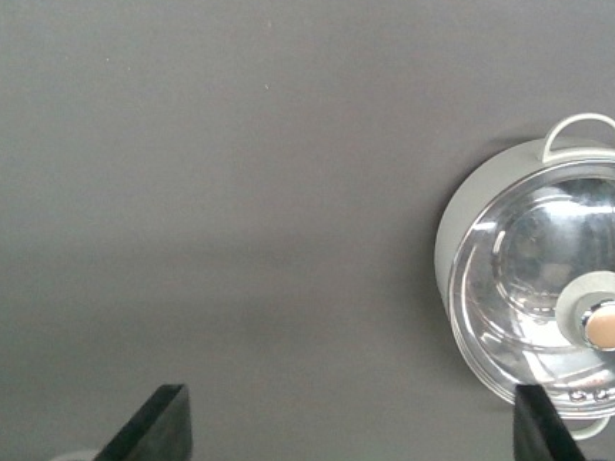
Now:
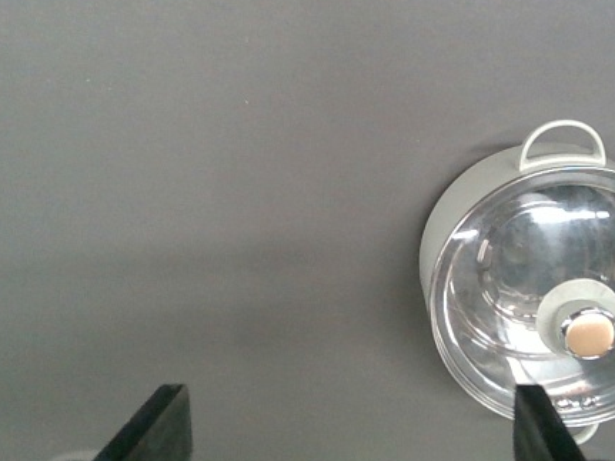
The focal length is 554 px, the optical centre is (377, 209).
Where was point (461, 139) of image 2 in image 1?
[480, 131]
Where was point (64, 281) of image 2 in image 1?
[75, 263]
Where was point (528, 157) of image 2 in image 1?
[552, 149]
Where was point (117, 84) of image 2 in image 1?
[136, 65]
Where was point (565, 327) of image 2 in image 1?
[586, 319]
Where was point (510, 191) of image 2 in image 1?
[532, 183]
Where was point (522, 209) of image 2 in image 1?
[540, 202]
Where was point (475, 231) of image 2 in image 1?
[494, 223]
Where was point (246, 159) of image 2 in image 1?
[264, 144]
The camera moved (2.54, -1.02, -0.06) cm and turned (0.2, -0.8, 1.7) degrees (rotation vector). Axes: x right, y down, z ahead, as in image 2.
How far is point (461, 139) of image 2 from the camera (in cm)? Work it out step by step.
In image 1: (480, 131)
Lens distortion: small
With the camera's turn undone = (480, 131) rotated by (-0.2, 0.8, -1.7) degrees = (486, 130)
Shift in x = 486 - 461 = 25 px
Pixels from centre = 486 - 377 = 109 px
Depth = (focal length · move right - pixels from centre · move ahead) / shift = (554 · 2.54 - 109 · (-0.06)) / 25 = (1407.16 - (-6.54)) / 25 = 1413.7 / 25 = 56.5 cm
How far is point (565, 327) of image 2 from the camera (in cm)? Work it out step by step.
In image 1: (586, 319)
Lens distortion: small
With the camera's turn undone = (586, 319) rotated by (-0.2, 0.8, -1.7) degrees = (598, 315)
Shift in x = 598 - 565 = 33 px
Pixels from centre = 598 - 377 = 221 px
Depth = (focal length · move right - pixels from centre · move ahead) / shift = (554 · 2.54 - 221 · (-0.06)) / 33 = (1407.16 - (-13.26)) / 33 = 1420.42 / 33 = 43.0 cm
